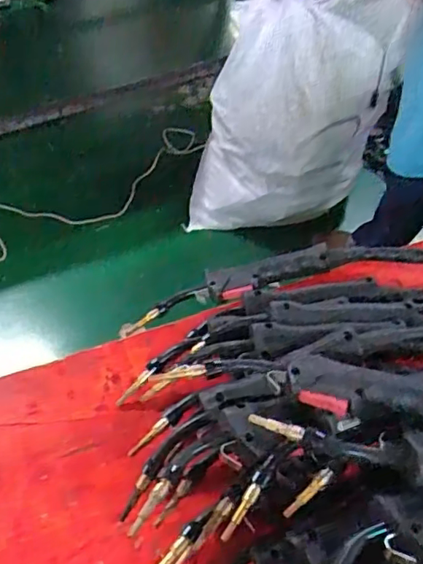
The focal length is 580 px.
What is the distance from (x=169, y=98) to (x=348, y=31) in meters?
0.973

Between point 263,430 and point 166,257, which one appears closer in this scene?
point 263,430

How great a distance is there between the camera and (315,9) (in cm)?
124.5

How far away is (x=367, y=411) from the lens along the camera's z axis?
46.3cm

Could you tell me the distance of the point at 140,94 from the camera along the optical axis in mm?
2058

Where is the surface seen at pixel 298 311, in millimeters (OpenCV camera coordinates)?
(90, 30, 608)

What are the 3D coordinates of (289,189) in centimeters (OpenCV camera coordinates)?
(21.3, -25.2, 160.4)

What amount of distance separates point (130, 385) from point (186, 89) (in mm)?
1660

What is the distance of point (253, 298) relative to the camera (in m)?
0.666

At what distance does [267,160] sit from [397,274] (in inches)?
34.78

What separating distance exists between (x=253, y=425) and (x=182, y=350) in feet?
0.512

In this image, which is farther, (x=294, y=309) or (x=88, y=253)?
(x=88, y=253)

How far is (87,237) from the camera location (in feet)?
6.191

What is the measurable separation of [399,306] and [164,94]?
1.654 metres

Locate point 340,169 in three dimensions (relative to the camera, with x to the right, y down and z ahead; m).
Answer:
(0.352, -0.305, 1.607)

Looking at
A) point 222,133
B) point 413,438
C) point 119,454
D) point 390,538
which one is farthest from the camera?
point 222,133

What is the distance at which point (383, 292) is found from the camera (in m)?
0.659

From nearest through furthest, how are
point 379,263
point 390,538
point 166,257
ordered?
point 390,538 < point 379,263 < point 166,257

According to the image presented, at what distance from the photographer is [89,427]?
23.56 inches

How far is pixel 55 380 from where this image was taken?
0.631 m

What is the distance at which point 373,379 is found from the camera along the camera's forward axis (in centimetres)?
47.5

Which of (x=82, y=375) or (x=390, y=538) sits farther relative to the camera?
(x=82, y=375)

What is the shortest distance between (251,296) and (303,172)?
3.124ft
